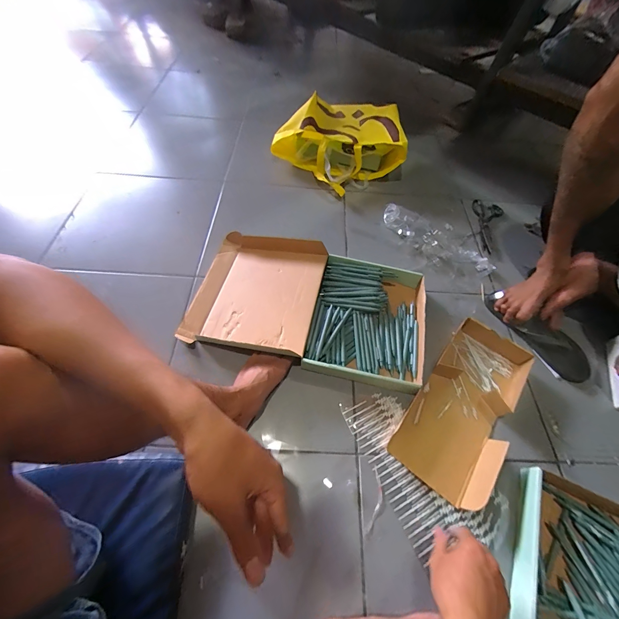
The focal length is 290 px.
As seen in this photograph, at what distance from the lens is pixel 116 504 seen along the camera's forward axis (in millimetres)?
457

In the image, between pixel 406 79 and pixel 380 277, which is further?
pixel 406 79

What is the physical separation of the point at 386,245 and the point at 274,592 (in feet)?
2.640

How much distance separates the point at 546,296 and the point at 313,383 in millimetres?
609

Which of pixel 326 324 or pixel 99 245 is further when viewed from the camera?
pixel 99 245

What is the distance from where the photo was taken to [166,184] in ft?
3.127

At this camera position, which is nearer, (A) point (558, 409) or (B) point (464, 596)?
(B) point (464, 596)

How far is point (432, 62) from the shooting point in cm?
136.6

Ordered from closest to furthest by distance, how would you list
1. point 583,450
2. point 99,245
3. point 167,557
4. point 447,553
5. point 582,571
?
point 447,553
point 167,557
point 582,571
point 583,450
point 99,245

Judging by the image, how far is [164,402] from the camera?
237 millimetres

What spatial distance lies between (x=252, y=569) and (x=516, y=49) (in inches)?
57.97

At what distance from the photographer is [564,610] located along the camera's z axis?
0.454m

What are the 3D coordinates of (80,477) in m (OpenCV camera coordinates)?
(-0.367, 0.268, 0.470)

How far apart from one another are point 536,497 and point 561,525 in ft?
0.241

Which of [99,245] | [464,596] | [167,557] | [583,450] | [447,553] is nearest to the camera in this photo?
[464,596]

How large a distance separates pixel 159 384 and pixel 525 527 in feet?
2.088

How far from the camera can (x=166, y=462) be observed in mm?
493

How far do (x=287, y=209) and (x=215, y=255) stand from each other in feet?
0.956

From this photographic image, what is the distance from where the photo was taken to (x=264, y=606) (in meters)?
0.436

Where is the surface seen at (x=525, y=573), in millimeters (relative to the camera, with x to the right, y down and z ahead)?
(342, 417, 464)

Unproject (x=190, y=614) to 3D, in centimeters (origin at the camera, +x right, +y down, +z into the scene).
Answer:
(-16.9, 43.2, 41.6)

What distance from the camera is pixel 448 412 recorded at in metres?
0.620

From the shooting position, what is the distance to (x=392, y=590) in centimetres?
47.0
